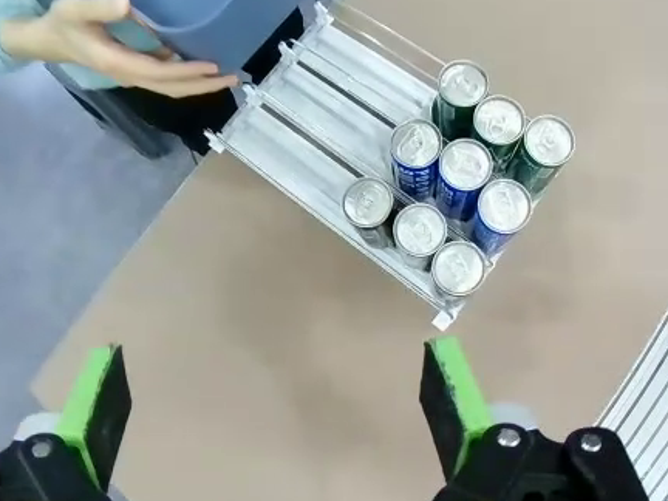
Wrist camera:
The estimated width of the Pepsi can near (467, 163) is forty-three millimetres.
